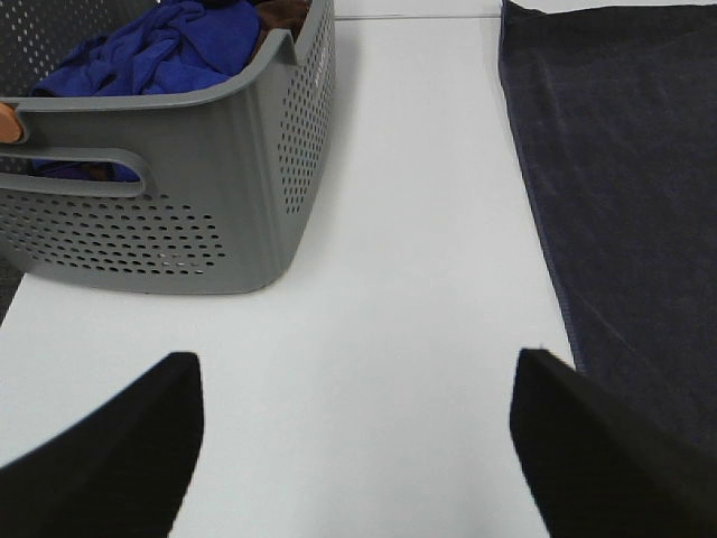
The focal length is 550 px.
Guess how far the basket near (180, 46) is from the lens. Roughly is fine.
53 cm

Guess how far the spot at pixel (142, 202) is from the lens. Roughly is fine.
34 cm

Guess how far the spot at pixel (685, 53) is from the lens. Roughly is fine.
62 cm

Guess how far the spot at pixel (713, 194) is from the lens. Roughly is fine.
49 cm

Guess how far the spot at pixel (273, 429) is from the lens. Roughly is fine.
36 cm

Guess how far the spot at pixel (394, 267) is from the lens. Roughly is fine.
45 cm

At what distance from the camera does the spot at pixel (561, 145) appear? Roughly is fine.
53 cm

